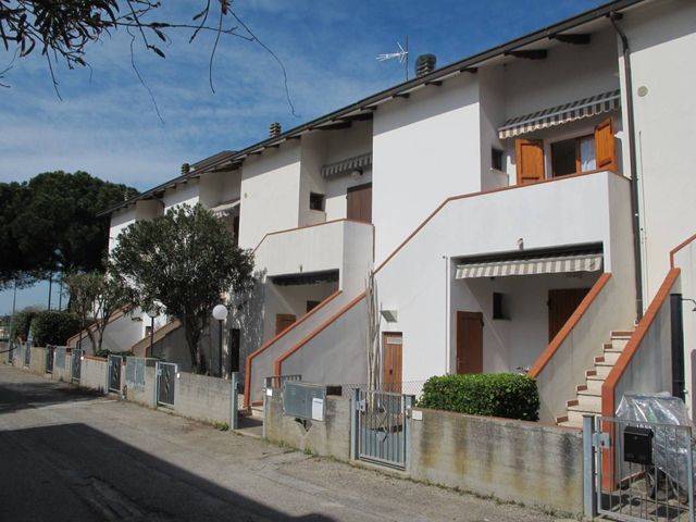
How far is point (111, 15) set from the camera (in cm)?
459

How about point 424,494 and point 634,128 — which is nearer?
point 424,494

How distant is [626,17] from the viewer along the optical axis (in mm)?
12234

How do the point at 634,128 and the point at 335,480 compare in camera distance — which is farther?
the point at 634,128

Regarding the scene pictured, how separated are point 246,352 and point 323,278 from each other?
4138 mm

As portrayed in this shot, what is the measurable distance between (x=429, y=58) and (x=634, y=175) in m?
8.11

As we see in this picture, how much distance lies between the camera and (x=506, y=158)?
15.5m

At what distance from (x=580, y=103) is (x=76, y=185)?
37.4 metres

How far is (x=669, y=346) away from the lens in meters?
9.70

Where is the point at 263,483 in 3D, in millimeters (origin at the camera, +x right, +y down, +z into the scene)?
(-1251, 3302, 8688)

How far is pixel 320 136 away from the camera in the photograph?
20.9m

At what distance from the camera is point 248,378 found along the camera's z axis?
1502cm

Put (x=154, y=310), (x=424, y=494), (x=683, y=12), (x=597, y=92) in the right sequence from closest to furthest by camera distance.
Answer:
(x=424, y=494), (x=683, y=12), (x=597, y=92), (x=154, y=310)

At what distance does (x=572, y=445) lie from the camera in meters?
6.93

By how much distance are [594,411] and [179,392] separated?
32.7 feet

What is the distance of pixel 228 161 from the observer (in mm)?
23672

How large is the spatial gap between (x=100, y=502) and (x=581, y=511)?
5.96 meters

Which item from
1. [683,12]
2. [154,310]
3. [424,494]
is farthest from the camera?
[154,310]

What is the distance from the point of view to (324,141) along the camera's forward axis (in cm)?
2106

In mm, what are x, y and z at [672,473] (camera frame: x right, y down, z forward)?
(3654, 2393, 6586)

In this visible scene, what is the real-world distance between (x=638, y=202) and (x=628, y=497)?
6.32 metres

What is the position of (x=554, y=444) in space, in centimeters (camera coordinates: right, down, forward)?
(250, 222, 709)
